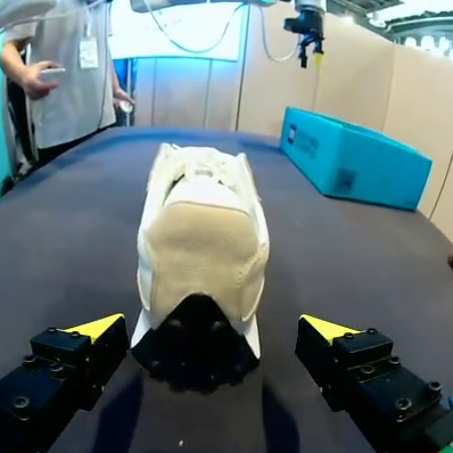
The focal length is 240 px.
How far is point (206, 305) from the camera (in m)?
0.104
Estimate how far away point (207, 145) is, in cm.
66.8
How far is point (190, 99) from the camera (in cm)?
181.9
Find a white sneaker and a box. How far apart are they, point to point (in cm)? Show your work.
White sneaker: at (203, 230), depth: about 10.1 cm
Box: at (354, 163), depth: about 39.0 cm
Gap in the image plane: about 30.6 cm
Depth gap = 39.0 - 10.1 = 28.9 cm
Distance = sqrt(gap in the image plane^2 + depth gap^2) = sqrt(30.6^2 + 28.9^2) = 42.1 cm
